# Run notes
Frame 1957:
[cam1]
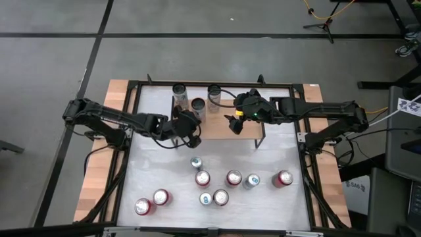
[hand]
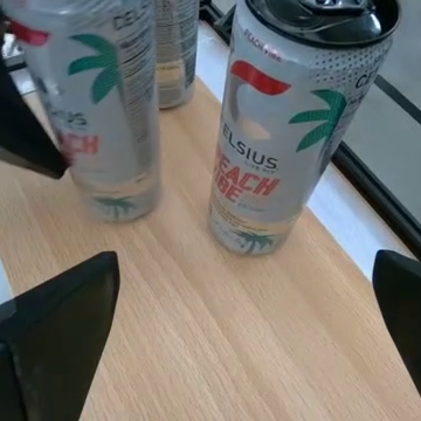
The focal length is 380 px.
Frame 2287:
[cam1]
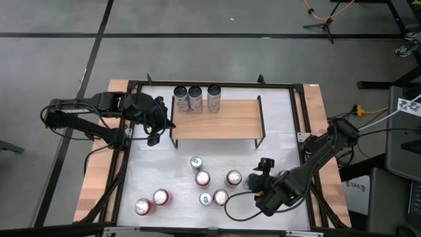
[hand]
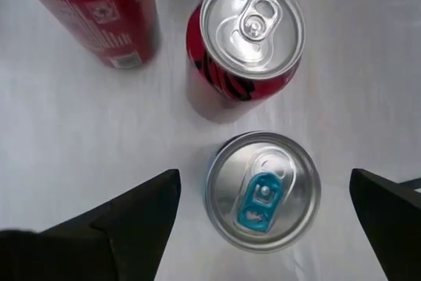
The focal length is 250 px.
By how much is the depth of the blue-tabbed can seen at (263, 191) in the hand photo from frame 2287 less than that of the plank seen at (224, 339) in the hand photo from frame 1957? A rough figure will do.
0.11 m

